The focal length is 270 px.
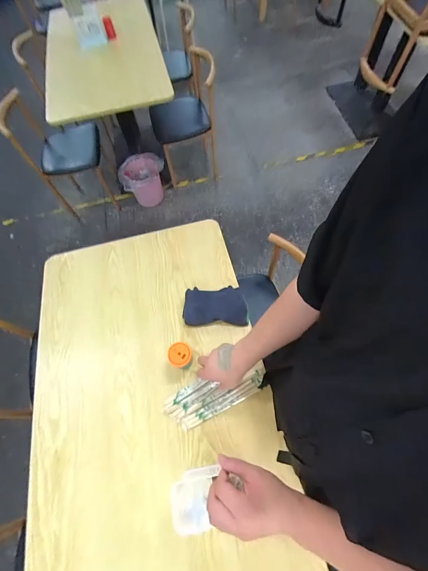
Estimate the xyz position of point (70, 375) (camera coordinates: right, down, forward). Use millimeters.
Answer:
(-368, 231, 706)

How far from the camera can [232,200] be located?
176.3cm

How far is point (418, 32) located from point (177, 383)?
5.921ft

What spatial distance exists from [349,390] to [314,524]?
23.3 cm

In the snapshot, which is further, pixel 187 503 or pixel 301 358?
pixel 187 503

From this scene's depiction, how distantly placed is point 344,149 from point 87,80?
5.510 feet

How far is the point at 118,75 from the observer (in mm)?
1147

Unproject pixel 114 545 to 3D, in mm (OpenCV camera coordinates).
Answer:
(-203, 527, 557)

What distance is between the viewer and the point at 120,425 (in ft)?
2.147

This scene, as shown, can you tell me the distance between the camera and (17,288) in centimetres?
162.7

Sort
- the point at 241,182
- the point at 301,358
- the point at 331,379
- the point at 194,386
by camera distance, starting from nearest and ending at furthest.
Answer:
1. the point at 331,379
2. the point at 301,358
3. the point at 194,386
4. the point at 241,182

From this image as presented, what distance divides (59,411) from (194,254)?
56.6cm

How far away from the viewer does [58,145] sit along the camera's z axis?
4.978 feet

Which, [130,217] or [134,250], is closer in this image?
[134,250]

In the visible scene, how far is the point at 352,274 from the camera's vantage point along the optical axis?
283mm

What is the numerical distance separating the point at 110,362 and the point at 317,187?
1.634m

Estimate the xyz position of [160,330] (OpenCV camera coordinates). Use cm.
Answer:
(-15.0, 12.6, 77.1)

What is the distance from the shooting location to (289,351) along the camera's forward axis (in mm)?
499

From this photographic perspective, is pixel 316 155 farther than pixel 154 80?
Yes

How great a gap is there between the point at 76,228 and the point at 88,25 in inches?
37.86

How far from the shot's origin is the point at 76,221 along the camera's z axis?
1.670 metres

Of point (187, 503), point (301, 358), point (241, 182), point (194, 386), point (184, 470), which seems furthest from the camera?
point (241, 182)

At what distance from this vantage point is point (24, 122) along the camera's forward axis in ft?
4.386
